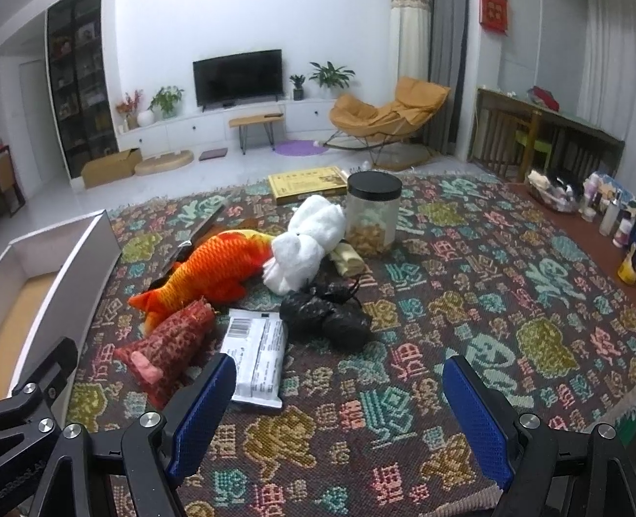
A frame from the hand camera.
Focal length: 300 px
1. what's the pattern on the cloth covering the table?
multicolored woven-style motifs on dark brown
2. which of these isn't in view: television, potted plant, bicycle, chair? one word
Bicycle
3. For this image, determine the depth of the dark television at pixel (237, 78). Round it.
~2.5 meters
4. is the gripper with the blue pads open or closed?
It's open, with the two blue pads well apart.
